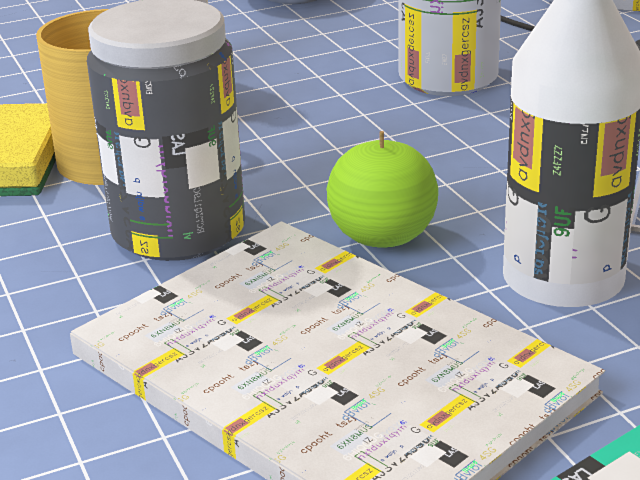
### Estimate depth: the jar at column 167, row 127.
It's roughly 27.6 inches from the lens.

### Which is farther from the spot the photo was taken from, the surface at column 224, row 0 or the book at column 336, row 367?
I think the surface at column 224, row 0.

### Identify whichever of the surface at column 292, row 161 and the surface at column 277, row 258 lies farther from the camera.
Farther: the surface at column 292, row 161

### Is it more than 20 inches from the camera to the surface at column 352, row 154? Return a boolean.
True

### Distance of the surface at column 209, row 242 from camera < 20 inches? Return a boolean.
False

### i need the depth for the surface at column 339, row 252
The depth is 28.6 inches.

### From the book at column 336, row 367, how far is the jar at column 167, row 127?
I'd say 6.9 inches.

